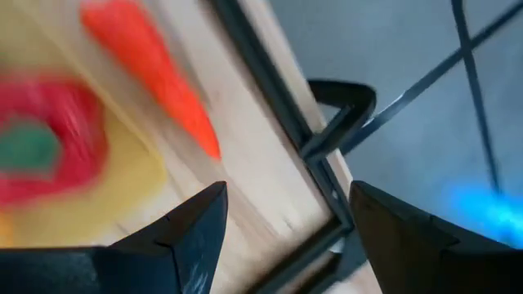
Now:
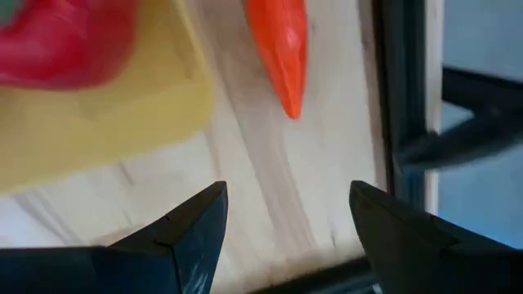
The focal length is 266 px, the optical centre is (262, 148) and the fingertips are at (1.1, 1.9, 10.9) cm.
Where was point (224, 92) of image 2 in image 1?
[176, 156]
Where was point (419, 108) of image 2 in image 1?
[301, 120]
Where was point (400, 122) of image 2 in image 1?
[294, 132]
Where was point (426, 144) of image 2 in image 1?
[318, 139]
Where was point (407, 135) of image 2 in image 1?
[302, 139]
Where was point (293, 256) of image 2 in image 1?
[265, 249]
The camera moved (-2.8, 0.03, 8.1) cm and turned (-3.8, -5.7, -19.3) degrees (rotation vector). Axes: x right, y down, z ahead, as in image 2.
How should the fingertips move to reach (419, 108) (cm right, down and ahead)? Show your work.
Same point in image 1: (301, 120)
Lens distortion: small
With the camera's turn undone = (301, 120) rotated by (3.8, 5.7, 19.3) degrees = (339, 121)
Shift in x = 339 - 419 = -80 px
Pixels from centre = 339 - 262 = 77 px
Depth = (focal length · move right - pixels from centre · move ahead) / shift = (266 · (-2.8) - 77 · 8.1) / (-80) = (-744.8 - 623.7) / (-80) = -1368.5 / (-80) = 17.1 cm
Right of the camera = (x - centre x) · depth / focal length = (419 - 262) · 17.1 / 266 = 10.1 cm
Down from the camera = (y - centre y) · depth / focal length = (108 - 148) · 17.1 / 266 = -2.6 cm
From the fingertips = (right, down, depth) - fingertips = (10.1, -2.6, 17.1) - (1.1, 1.9, 10.9) = (9.0, -4.5, 6.2) cm
Would the fingertips close on that exact spot? no
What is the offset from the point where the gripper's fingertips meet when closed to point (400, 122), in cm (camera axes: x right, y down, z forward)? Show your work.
Same point in image 1: (294, 132)
Lens distortion: small
With the camera's turn undone = (294, 132) rotated by (3.8, 5.7, 19.3) degrees = (328, 130)
Shift in x = 328 - 400 = -72 px
Pixels from centre = 328 - 262 = 66 px
Depth = (focal length · move right - pixels from centre · move ahead) / shift = (266 · (-2.8) - 66 · 8.1) / (-72) = (-744.8 - 534.6) / (-72) = -1279.4 / (-72) = 17.8 cm
Right of the camera = (x - centre x) · depth / focal length = (400 - 262) · 17.8 / 266 = 9.2 cm
Down from the camera = (y - centre y) · depth / focal length = (122 - 148) · 17.8 / 266 = -1.7 cm
From the fingertips = (right, down, depth) - fingertips = (9.2, -1.7, 17.8) - (1.1, 1.9, 10.9) = (8.1, -3.6, 6.9) cm
Would the fingertips close on that exact spot? no
